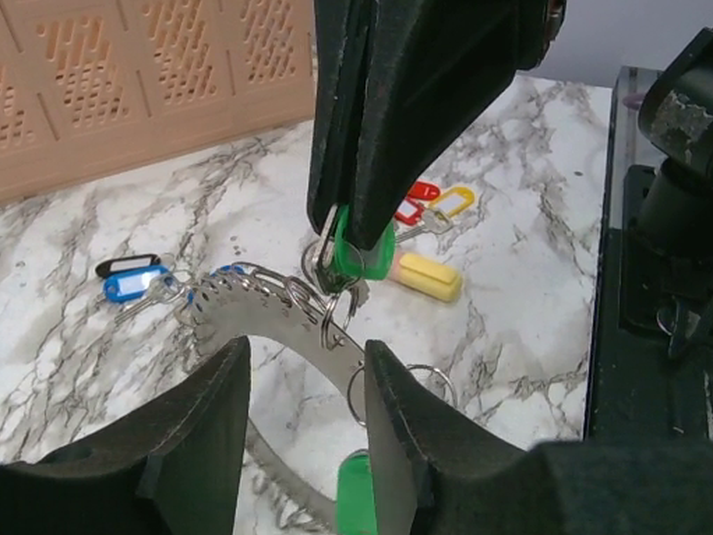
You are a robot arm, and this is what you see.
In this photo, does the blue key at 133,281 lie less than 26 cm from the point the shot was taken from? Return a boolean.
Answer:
False
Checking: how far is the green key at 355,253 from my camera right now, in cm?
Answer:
15.6 cm
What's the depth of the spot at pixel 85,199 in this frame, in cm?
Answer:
47.2 cm
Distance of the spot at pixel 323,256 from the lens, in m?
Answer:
0.154 m
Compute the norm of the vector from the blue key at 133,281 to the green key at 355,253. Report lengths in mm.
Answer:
286 mm
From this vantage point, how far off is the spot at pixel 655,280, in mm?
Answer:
396 mm
